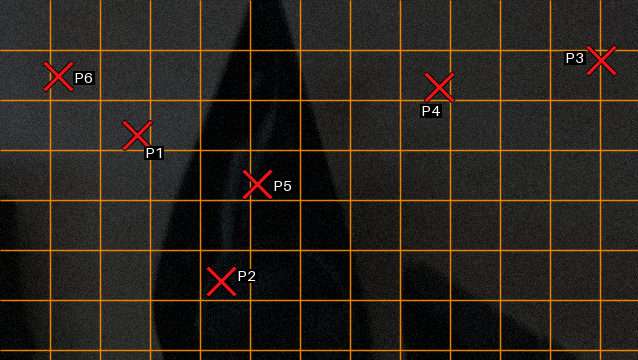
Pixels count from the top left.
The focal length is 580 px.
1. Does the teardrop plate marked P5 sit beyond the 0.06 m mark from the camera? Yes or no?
Yes.
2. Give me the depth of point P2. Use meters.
About 0.115 m.
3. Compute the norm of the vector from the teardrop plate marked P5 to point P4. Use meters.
About 0.038 m.
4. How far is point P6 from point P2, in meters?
About 0.070 m.
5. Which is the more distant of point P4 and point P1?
Point P1.
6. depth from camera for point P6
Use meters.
About 0.145 m.
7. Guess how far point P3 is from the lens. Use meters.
About 0.096 m.
